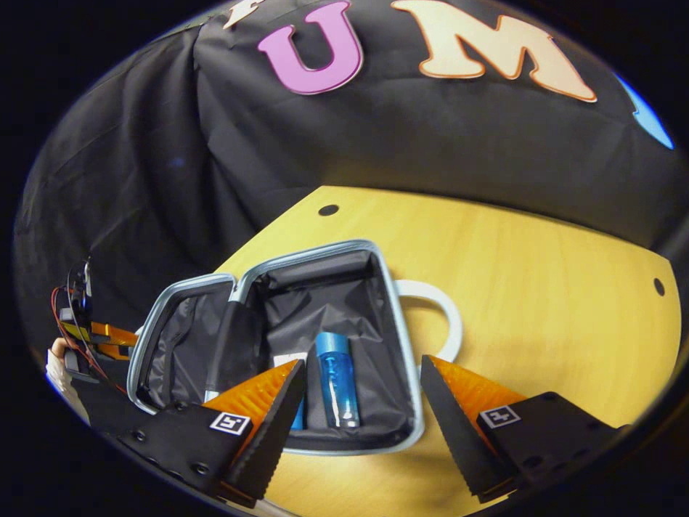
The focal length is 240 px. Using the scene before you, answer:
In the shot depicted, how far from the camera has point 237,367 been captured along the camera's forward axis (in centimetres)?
23.4

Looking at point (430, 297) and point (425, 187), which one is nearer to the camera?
point (430, 297)

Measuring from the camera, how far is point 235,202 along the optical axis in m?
0.875

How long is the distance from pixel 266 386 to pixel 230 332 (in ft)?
0.628

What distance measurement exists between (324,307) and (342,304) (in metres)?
0.028

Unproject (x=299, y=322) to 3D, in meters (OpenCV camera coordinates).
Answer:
(-0.067, 0.106, 0.328)

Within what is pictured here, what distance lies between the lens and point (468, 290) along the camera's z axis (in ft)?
1.052

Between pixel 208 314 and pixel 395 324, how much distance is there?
0.991ft

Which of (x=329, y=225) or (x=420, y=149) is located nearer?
(x=420, y=149)

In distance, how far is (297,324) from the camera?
1.068 ft

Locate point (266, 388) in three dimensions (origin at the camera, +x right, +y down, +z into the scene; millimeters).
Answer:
(-43, 78, 102)

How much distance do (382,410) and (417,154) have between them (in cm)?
54.4

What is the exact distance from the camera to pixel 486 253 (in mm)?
367

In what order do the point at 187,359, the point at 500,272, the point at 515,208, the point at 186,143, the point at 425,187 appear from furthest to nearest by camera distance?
1. the point at 186,143
2. the point at 425,187
3. the point at 515,208
4. the point at 500,272
5. the point at 187,359

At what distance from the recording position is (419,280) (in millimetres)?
360

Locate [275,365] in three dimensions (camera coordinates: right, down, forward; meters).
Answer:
(-0.097, 0.164, 0.280)

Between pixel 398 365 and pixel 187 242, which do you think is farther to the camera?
pixel 187 242

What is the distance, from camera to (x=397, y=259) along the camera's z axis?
0.410 m

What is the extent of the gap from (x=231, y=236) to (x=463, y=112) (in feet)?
3.114

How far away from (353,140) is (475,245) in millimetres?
404

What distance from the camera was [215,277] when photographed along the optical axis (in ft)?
1.207

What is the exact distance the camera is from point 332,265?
0.356m

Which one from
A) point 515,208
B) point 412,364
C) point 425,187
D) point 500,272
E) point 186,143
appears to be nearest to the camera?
point 412,364
